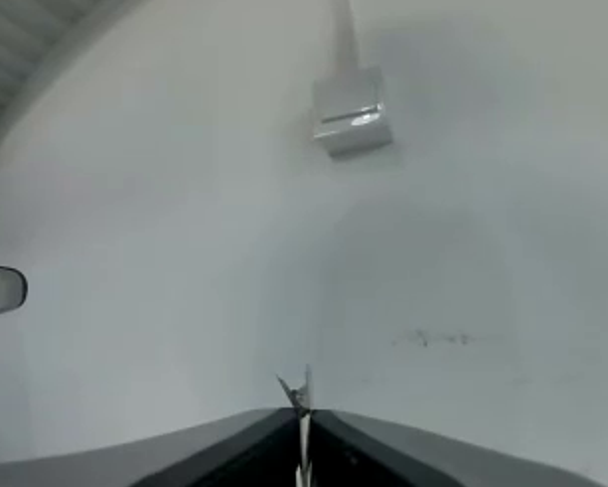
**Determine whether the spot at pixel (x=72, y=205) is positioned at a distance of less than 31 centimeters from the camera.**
no

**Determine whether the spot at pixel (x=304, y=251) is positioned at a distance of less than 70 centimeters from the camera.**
yes

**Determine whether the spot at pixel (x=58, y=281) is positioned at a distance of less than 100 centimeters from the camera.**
yes

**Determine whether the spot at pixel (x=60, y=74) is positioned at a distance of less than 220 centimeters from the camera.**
yes

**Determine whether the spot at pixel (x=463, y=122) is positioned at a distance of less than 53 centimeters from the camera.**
yes

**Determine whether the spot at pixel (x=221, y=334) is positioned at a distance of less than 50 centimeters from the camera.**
yes

